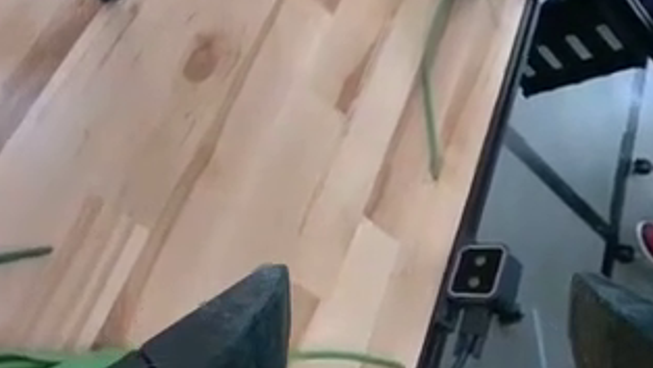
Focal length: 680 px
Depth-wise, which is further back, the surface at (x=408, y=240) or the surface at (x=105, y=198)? My answer is the surface at (x=408, y=240).
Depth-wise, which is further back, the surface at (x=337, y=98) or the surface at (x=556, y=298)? My answer is the surface at (x=556, y=298).
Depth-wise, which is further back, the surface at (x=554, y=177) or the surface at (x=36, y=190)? My answer is the surface at (x=554, y=177).
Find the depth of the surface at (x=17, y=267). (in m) Around 0.347 meters.
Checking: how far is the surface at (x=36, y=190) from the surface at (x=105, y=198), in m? Roughly 0.035 meters in a straight line.
